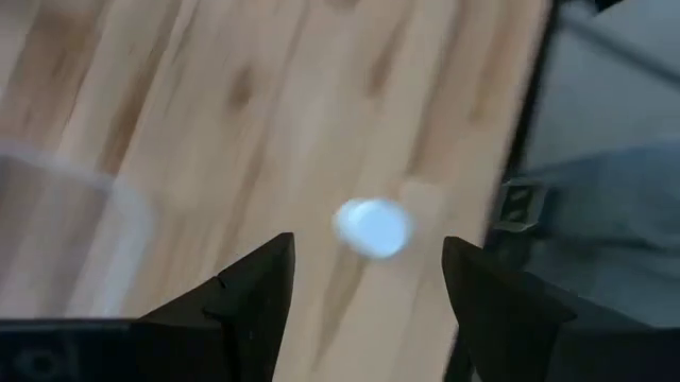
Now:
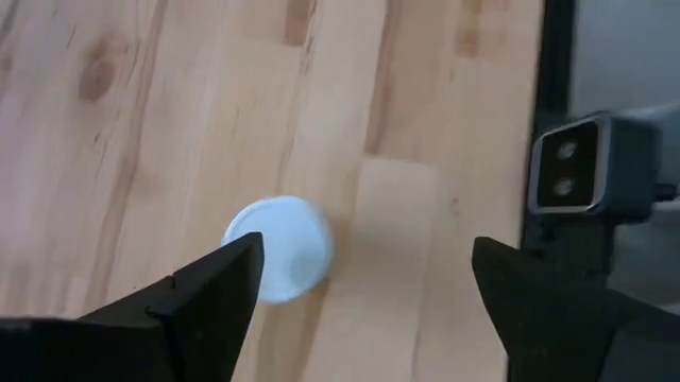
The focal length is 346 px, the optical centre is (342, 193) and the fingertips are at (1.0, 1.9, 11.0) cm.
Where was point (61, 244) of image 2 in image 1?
[210, 202]
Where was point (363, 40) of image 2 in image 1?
[415, 101]
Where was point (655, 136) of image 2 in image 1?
[559, 196]
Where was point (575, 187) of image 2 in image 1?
[519, 216]
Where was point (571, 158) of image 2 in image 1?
[519, 199]
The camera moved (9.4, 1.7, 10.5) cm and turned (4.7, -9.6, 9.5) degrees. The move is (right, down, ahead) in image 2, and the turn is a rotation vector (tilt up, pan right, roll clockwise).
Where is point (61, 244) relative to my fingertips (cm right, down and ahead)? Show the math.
In image 1: (210, 202)
Lens distortion: small
With the camera's turn undone = (210, 202) rotated by (-4.7, 9.6, -9.5) degrees = (277, 246)
Disparity in x = 277 − 61 = 216 px
Pixels from centre = 277 − 342 = -65 px
Depth = (focal length × move right − pixels from centre × move ahead) / disparity = (346 × 9.4 − (-65) × 10.5) / 216 = (3252.4 − (-682.5)) / 216 = 3934.9 / 216 = 18.2 cm
Right of the camera ≈ -15.0 cm
Down from the camera ≈ 2.7 cm
From the fingertips = (right, down, depth) − fingertips = (-15.0, 2.7, 18.2) − (1.0, 1.9, 11.0) = (-16.0, 0.8, 7.2) cm
Between the fingers? no
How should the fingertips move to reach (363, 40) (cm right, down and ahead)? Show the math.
In image 1: (415, 101)
Lens distortion: small
With the camera's turn undone = (415, 101) rotated by (-4.7, 9.6, -9.5) degrees = (461, 111)
Disparity in x = 461 − 363 = 98 px
Pixels from centre = 461 − 342 = 119 px
Depth = (focal length × move right − pixels from centre × move ahead) / disparity = (346 × 9.4 − 119 × 10.5) / 98 = (3252.4 − 1249.5) / 98 = 2002.9 / 98 = 20.4 cm
Right of the camera = (x − centre x) × depth / focal length = (363 − 342) × 20.4 / 346 = 1.2 cm
Down from the camera = (y − centre y) × depth / focal length = (40 − 193) × 20.4 / 346 = -9.0 cm
From the fingertips = (right, down, depth) − fingertips = (1.2, -9.0, 20.4) − (1.0, 1.9, 11.0) = (0.2, -10.9, 9.4) cm
Between the fingers? no
